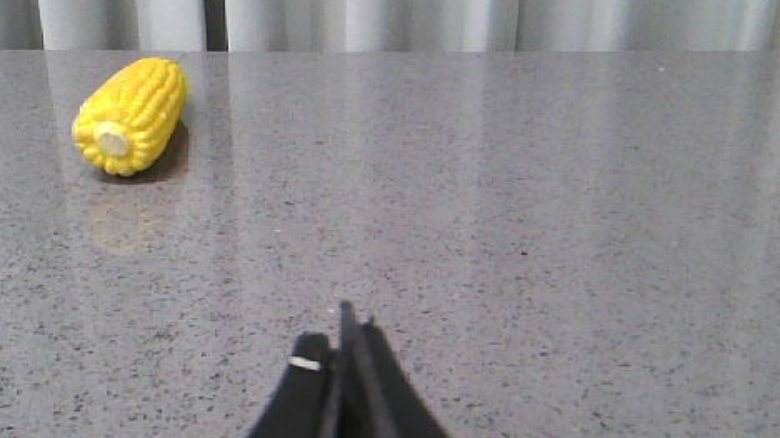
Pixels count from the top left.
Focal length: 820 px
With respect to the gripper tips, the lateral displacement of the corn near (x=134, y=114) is 11 cm left.
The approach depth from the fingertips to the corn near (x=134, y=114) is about 34 cm.
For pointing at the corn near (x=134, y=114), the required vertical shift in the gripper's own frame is down.
